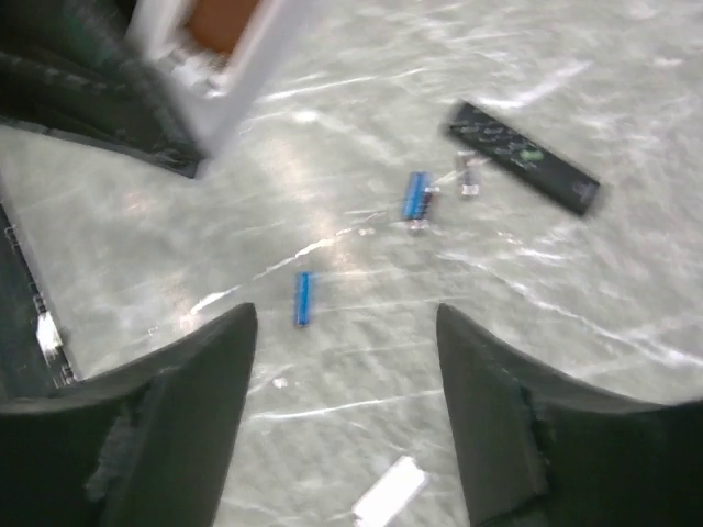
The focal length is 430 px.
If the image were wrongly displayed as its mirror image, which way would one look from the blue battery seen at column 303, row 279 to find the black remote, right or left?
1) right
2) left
2
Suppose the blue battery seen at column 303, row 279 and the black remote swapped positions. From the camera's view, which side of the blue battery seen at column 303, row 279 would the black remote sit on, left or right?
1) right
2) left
2
